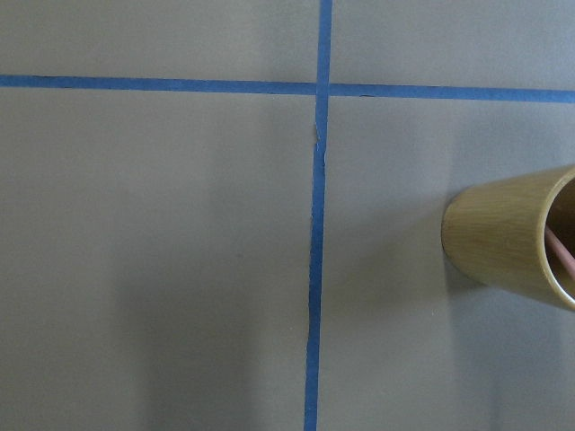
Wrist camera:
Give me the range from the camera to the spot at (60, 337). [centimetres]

Approximately 33.6 centimetres.

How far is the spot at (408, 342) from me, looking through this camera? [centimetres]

33.2 centimetres.

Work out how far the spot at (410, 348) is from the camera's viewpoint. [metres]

0.332 metres.

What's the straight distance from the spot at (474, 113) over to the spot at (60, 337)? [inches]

Estimated: 15.0 inches.

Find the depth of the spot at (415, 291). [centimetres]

It's roughly 33.3 centimetres from the lens.

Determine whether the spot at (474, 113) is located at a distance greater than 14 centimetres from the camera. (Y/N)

Y.

